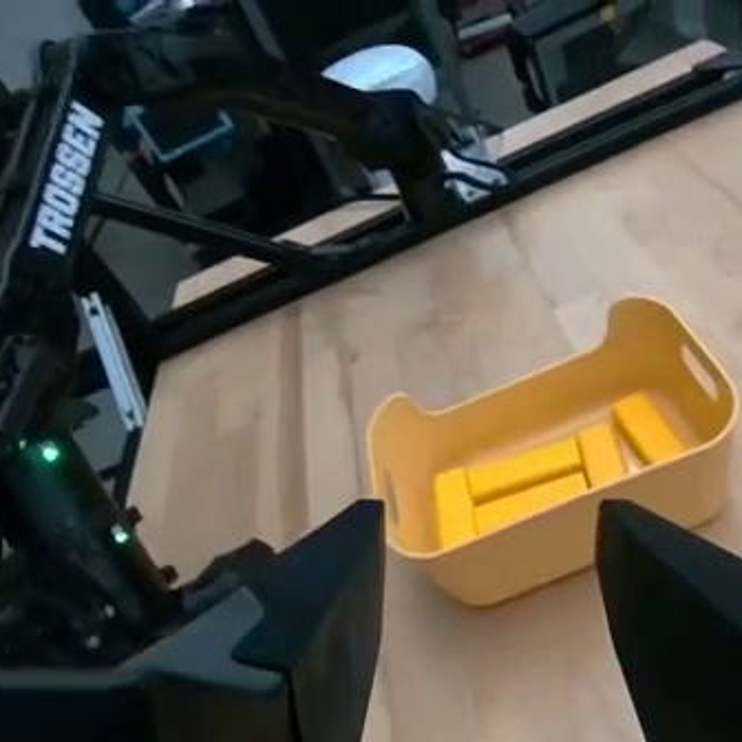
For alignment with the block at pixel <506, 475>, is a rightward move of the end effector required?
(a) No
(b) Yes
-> (b) Yes
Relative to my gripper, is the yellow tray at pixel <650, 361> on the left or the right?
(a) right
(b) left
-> (a) right
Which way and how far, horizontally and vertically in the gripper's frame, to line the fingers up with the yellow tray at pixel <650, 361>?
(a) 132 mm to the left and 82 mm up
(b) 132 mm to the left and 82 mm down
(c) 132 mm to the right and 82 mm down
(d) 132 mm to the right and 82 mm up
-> (c) 132 mm to the right and 82 mm down
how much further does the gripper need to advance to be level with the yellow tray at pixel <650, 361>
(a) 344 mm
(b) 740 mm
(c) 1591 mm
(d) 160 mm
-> (a) 344 mm
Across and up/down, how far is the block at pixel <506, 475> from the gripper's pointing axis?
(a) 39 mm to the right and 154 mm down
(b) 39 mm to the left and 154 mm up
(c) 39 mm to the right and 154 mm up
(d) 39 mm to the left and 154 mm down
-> (a) 39 mm to the right and 154 mm down
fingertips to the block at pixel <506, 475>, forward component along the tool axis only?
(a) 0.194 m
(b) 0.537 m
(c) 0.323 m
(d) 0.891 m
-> (c) 0.323 m
